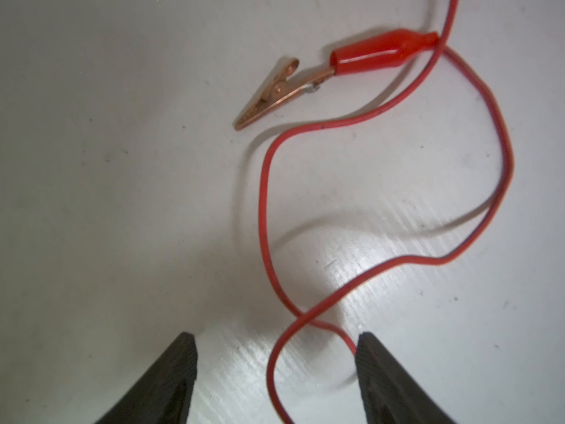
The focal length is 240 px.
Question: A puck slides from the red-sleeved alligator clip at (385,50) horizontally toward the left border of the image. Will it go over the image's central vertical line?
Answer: Yes.

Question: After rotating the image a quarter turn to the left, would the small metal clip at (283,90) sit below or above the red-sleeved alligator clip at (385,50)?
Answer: Below.

